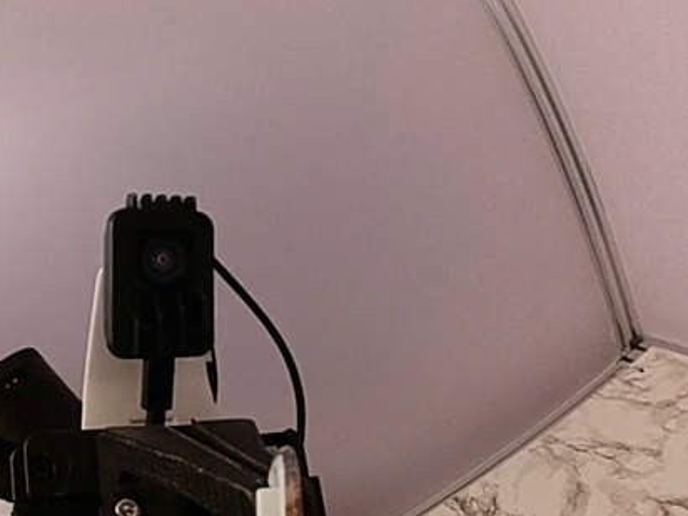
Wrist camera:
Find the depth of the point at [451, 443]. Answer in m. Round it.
0.74 metres.
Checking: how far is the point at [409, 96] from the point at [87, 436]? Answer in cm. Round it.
62 centimetres.
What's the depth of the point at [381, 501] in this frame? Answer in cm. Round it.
72 centimetres.
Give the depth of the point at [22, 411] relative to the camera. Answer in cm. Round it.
21 centimetres.
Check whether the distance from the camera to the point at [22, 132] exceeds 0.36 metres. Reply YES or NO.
YES.
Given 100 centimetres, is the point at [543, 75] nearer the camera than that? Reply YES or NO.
YES.
